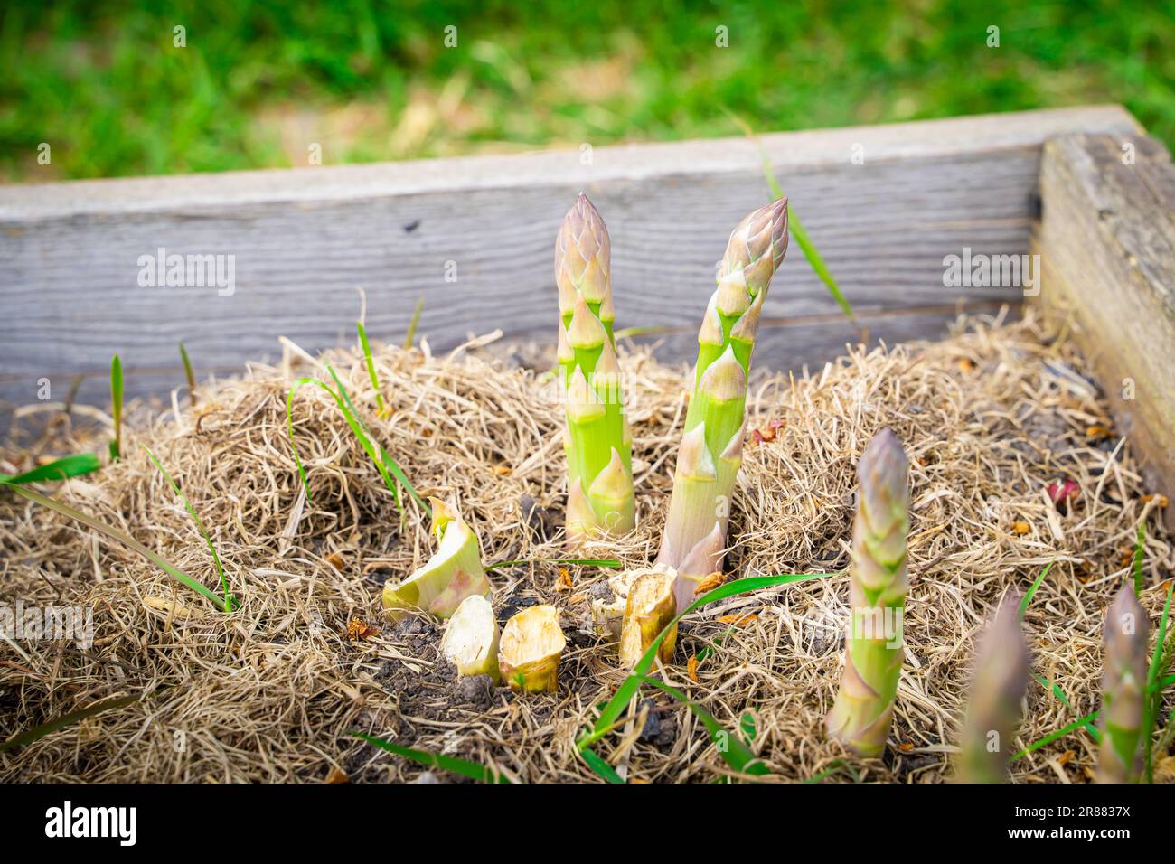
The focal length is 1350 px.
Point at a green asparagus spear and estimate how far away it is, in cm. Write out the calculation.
Position in the image: (592, 379)
Endpoints: (580, 192), (602, 531)
Size in the image = √((602 - 580)² + (531 - 192)²) = 340 px
Physical size ≈ 11.5 cm
Distance = focal length × physical size / size in the image = 1350 × 11.5 / 340 = 45.7 cm
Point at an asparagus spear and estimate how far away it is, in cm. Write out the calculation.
Position in the image: (720, 403)
Endpoints: (678, 605), (759, 210)
Size in the image = √((759 - 678)² + (605 - 210)²) = 403 px
Physical size ≈ 13.3 cm
Distance = focal length × physical size / size in the image = 1350 × 13.3 / 403 = 44.6 cm
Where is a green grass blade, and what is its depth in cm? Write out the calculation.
Position in the image: (647, 657)
Endpoints: (577, 742), (823, 573)
Size in the image = √((823 - 577)² + (742 - 573)²) = 298 px
Physical size ≈ 9.1 cm
Distance = focal length × physical size / size in the image = 1350 × 9.1 / 298 = 41.2 cm
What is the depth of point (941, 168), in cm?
61.7
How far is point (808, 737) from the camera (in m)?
0.42
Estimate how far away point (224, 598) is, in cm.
47.7
